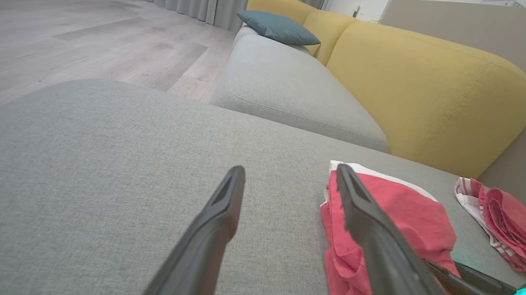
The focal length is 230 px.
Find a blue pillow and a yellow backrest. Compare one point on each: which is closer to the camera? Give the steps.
Blue pillow: at (275, 26), depth ≈ 156.5 cm
Yellow backrest: at (446, 96), depth ≈ 65.1 cm
Comparison: 65.1 < 156.5
Closer to the camera: yellow backrest
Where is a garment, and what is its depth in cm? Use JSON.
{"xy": [406, 202], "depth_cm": 26.2}
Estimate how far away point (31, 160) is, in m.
0.202
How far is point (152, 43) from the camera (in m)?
1.684
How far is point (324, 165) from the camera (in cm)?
36.7
